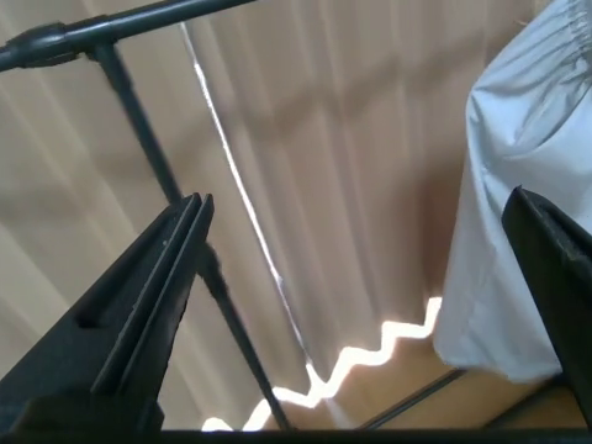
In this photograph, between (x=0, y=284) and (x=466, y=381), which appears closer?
(x=0, y=284)

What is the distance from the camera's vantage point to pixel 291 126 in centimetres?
74.6

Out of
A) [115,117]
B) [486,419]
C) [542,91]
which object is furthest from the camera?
[486,419]

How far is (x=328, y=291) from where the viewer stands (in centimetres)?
100.1

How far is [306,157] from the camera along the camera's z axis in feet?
2.591

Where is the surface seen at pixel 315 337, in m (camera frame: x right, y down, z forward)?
(0.053, 0.310, 1.075)

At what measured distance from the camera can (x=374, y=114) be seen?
0.794 metres

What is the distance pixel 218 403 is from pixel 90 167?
750mm

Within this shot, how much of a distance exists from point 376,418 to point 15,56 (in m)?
1.117

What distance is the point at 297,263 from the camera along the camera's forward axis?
92.0 cm

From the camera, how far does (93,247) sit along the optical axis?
73.9 cm

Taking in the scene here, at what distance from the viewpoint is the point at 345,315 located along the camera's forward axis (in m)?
1.076

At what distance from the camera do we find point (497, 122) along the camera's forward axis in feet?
1.220

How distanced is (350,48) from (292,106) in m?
0.146

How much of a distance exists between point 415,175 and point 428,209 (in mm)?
120

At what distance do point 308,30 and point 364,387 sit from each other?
0.978 m

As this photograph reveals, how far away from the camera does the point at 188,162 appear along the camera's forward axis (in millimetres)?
713

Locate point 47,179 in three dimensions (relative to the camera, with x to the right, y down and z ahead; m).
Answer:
(-0.390, -0.068, 0.655)

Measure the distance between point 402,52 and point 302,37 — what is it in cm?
20.9

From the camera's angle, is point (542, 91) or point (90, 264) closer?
point (542, 91)

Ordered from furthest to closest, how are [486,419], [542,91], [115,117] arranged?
1. [486,419]
2. [115,117]
3. [542,91]

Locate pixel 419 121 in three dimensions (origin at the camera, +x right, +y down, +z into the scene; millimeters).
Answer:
(269, -219, 843)
